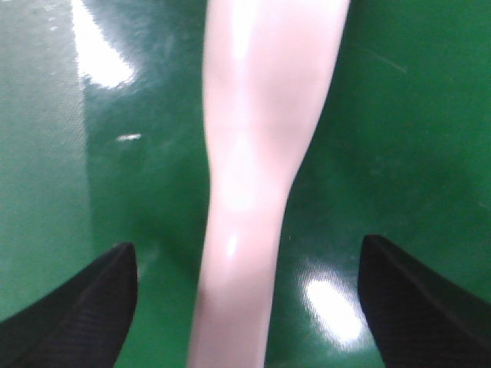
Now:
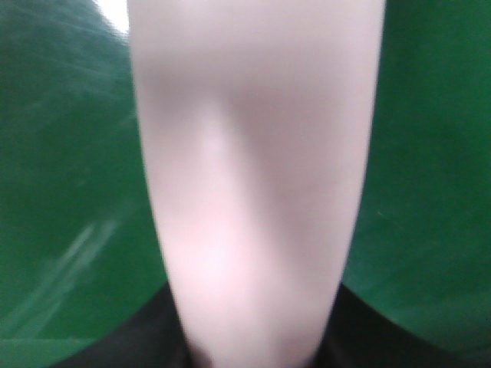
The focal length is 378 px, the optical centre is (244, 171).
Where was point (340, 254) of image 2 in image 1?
moved
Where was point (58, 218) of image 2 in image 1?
[186, 247]
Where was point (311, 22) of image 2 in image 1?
out of view
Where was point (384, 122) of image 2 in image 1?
[472, 123]
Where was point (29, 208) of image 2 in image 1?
[161, 240]
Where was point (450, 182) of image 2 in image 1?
out of view
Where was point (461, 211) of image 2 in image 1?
out of view
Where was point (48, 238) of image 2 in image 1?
[177, 267]
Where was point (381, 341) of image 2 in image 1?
on the gripper
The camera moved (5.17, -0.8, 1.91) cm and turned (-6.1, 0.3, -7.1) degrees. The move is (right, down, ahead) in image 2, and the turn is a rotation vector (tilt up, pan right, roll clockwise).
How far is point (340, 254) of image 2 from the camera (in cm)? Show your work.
Same point in image 1: it moved, so can't triangulate
Depth ≈ 7.5 cm
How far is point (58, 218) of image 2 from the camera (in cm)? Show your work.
Same point in image 1: (186, 247)
Lens distortion: small
Without the rotation = (186, 247) rotated by (6.1, -0.3, 7.1) degrees = (178, 198)
Shift in x = 178 − 58 = 120 px
Pixels from centre = 178 − 244 = -66 px
Depth = (focal length × move right − pixels from centre × move ahead) / shift = (378 × 5.17 − (-66) × 1.91) / 120 = (1954.26 − (-126.06)) / 120 = 2080.32 / 120 = 17.3 cm
